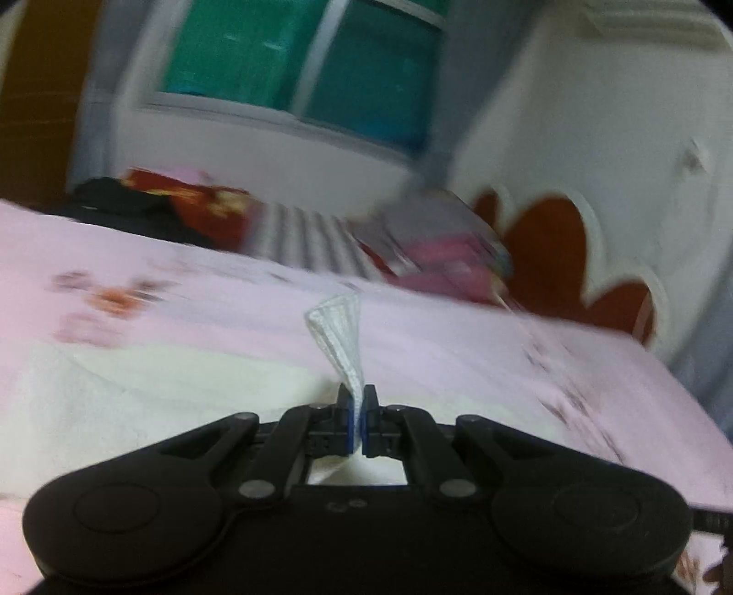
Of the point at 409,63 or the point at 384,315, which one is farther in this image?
the point at 409,63

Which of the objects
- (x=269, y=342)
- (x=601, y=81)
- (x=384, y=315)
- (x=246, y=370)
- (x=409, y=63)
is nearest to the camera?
(x=246, y=370)

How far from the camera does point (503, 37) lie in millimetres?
1358

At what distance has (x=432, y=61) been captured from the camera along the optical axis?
152.9 centimetres

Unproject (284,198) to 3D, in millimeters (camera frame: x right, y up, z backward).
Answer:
(-408, 597, -1718)

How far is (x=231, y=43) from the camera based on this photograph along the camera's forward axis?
4.122 ft

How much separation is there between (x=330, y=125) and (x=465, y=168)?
81.2cm

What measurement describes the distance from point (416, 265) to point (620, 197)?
936mm

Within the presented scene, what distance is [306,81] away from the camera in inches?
58.02

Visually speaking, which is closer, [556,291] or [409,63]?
[556,291]

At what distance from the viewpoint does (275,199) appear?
5.612 ft

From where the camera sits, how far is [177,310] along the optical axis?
293 mm

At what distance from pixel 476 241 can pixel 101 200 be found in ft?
4.55

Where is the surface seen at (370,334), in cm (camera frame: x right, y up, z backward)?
(1.0, -2.8, -38.0)

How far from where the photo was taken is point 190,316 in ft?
0.96

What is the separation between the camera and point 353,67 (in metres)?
1.48

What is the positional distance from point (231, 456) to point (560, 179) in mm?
1762
